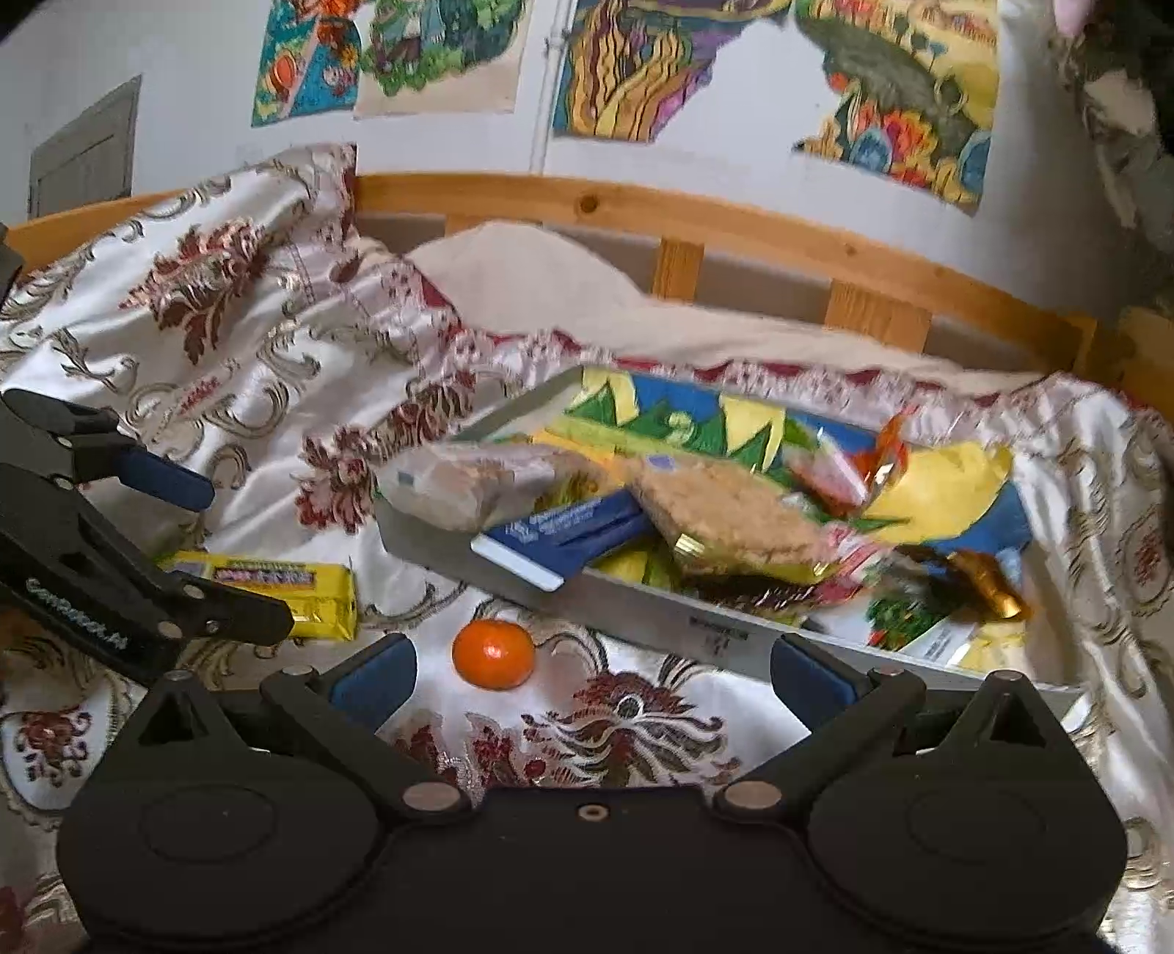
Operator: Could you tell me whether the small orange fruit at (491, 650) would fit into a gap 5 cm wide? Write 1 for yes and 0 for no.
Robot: 1
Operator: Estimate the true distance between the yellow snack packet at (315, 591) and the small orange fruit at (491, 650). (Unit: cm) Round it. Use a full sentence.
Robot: The distance of the yellow snack packet at (315, 591) from the small orange fruit at (491, 650) is about 9 cm.
